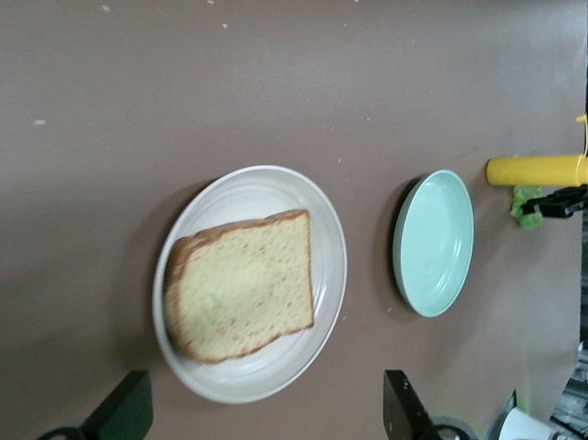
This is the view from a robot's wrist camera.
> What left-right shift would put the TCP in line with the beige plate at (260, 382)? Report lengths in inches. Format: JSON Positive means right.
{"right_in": -0.8}
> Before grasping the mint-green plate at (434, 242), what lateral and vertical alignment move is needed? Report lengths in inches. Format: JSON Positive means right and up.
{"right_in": 8.3, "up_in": 0.4}
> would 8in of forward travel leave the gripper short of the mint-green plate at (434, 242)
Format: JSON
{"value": true}
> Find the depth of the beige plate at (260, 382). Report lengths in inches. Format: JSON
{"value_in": 13.9}
